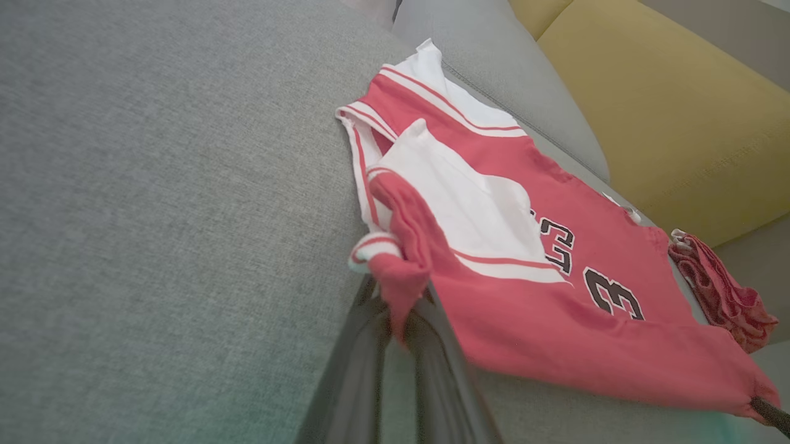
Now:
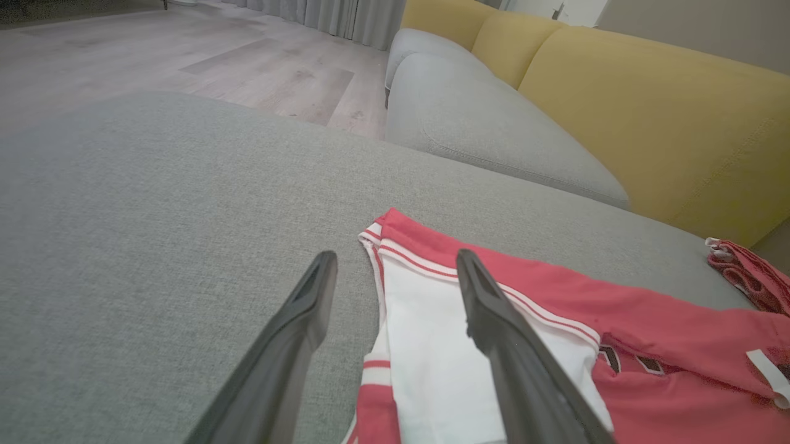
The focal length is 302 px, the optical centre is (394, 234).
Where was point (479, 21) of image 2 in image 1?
out of view
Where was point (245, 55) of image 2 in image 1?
out of view
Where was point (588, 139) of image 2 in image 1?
[590, 112]
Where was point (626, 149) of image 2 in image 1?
[623, 131]
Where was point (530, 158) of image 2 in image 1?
[534, 108]
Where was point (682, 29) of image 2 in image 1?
[714, 27]
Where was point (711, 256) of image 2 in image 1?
[672, 246]
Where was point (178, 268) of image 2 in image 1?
[96, 70]
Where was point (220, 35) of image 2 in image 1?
out of view
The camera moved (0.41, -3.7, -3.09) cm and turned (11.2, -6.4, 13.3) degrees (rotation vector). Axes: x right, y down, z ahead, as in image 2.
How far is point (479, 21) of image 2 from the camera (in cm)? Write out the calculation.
Match in image 1: out of view, so can't triangulate
Depth ≈ 234.3 cm
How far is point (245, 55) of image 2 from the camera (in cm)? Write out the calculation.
Match in image 1: out of view, so can't triangulate
Depth ≈ 179.9 cm
